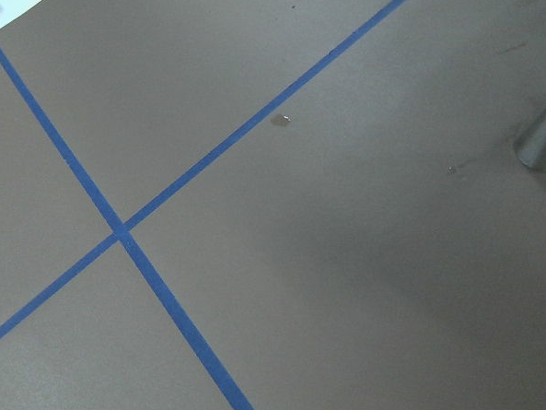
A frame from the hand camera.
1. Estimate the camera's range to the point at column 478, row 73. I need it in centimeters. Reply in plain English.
Around 33.3cm.
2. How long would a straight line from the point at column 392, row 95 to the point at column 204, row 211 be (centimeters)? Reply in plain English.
Estimated: 17.6cm.
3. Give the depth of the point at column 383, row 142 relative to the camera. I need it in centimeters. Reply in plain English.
The depth is 32.5cm.
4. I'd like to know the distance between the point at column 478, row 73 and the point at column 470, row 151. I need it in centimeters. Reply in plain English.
About 7.4cm.
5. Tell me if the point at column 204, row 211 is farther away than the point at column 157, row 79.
nope
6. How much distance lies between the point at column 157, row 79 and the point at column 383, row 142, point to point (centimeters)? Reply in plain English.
23.7cm
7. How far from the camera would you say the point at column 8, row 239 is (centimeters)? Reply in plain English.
Somewhere near 37.8cm.
